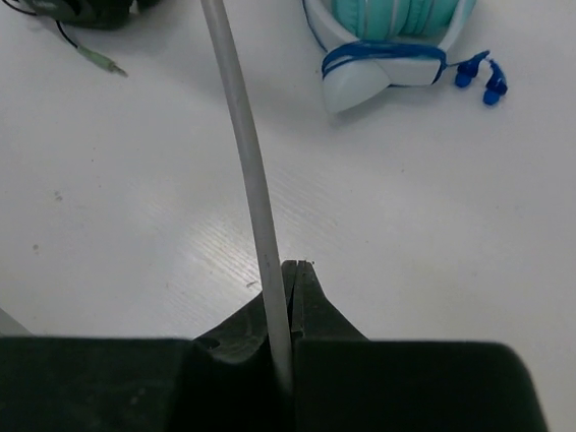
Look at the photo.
Farther one, the spot at (323, 44) or the spot at (258, 346)? Reply in plain English.
Comparing the spot at (323, 44) with the spot at (258, 346), the object at greater depth is the spot at (323, 44).
How far is the spot at (162, 250) from where the picture was taken? Reply in plain English.
The spot at (162, 250) appears at a camera distance of 288 millimetres.
I want to know how far the spot at (71, 231) is from the spot at (454, 67). Reply in plain English.
The direct distance between the spot at (71, 231) and the spot at (454, 67) works out to 321 millimetres.
whats closer to the camera the spot at (454, 67) or the spot at (543, 315)
Reply in plain English.
Between the spot at (454, 67) and the spot at (543, 315), the one that comes first in depth is the spot at (543, 315).
Is the spot at (71, 231) out past 160 millimetres from the camera?
Yes
